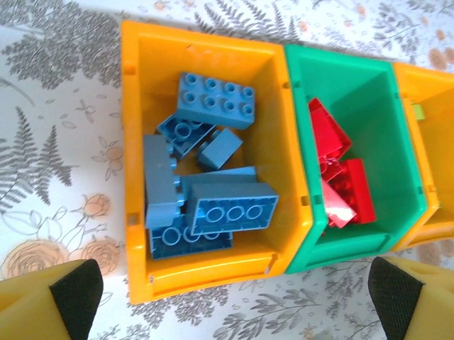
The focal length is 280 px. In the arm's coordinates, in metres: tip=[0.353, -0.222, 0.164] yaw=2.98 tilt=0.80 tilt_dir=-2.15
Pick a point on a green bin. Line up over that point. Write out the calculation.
Green bin: pixel (397, 142)
Where the gripper would land: (172, 257)
Error right in the picture ~ 0.190 m
Error up in the picture ~ 0.096 m
Picture right, in the arm's axes = (cos(yaw), sin(yaw)) = (cos(2.98), sin(2.98)) = (-0.987, 0.161)
Picture up, in the arm's axes = (-sin(yaw), cos(yaw)) = (-0.161, -0.987)
Move = error right * picture right + error up * picture up = 0.190 * (-0.987, 0.161) + 0.096 * (-0.161, -0.987) = (-0.203, -0.064) m
Target = tip + move = (0.353, -0.222) + (-0.203, -0.064) = (0.150, -0.286) m
Length of the move = sqrt((-0.203)**2 + (-0.064)**2) = 0.213 m
Lined up to begin with (within 0.02 m)? 0.213 >= 0.02, so no
